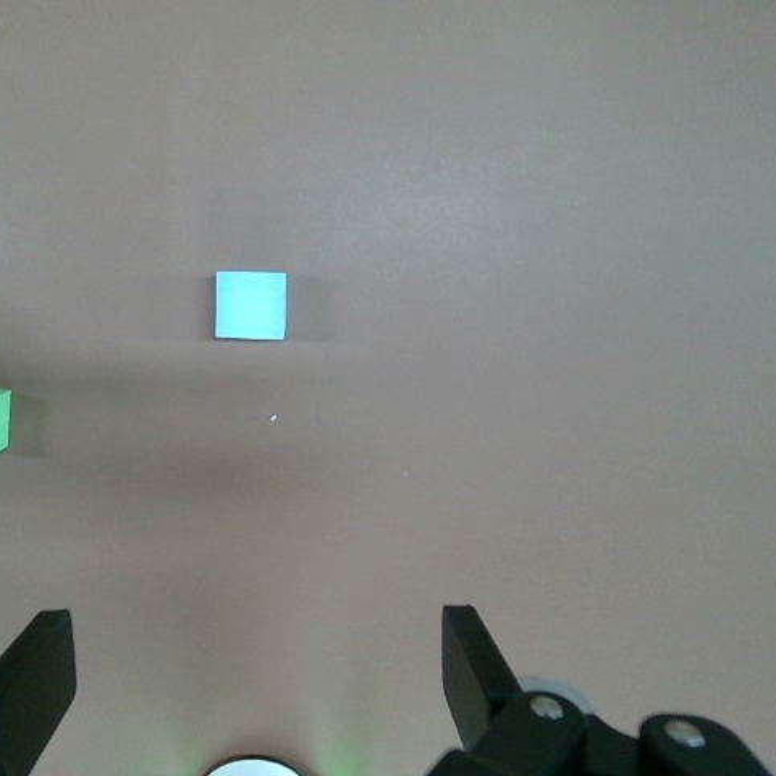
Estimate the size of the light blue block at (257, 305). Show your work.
Real size ≈ 6.0 cm
Edge pixels: (217, 304), (285, 306)
Apparent size = √((285 − 217)² + (306 − 304)²) = 68 px
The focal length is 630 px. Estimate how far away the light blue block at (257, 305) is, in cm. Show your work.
Distance from the camera = focal length × real size / apparent size = 630 × 6.0 / 68 = 55.6 cm
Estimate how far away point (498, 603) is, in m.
0.662
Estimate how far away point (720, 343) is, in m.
0.609
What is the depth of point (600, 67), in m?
0.566
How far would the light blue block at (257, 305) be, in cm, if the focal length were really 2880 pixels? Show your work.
Distance from the camera = focal length × real size / apparent size = 2880 × 6.0 / 68 = 254.1 cm
